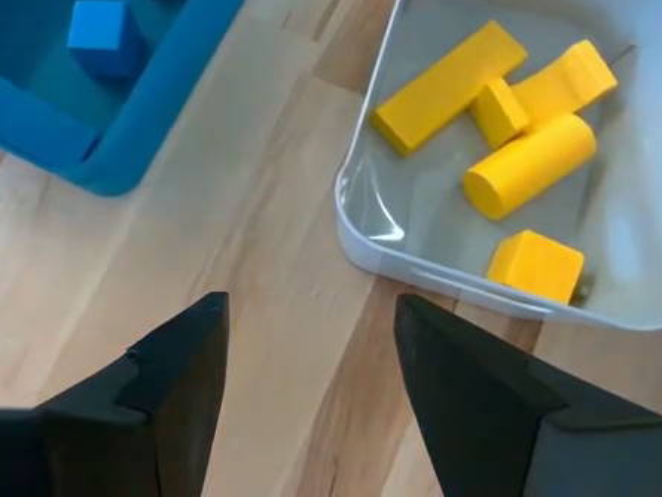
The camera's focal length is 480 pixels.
Input: From the white bin at (655, 8), is the yellow bar block at (530, 164) down or up in the frame?
Output: Down.
Input: In camera-relative terms, what left/right, up/down and forward/back movement carries the white bin at (655, 8) to the position of the blue block at (106, 40)?
Output: 0.287m left, 0.013m down, 0.012m forward.
Input: In this photo, is the gripper on the left or the right side of the yellow bar block at (530, 164)?
Output: Left.
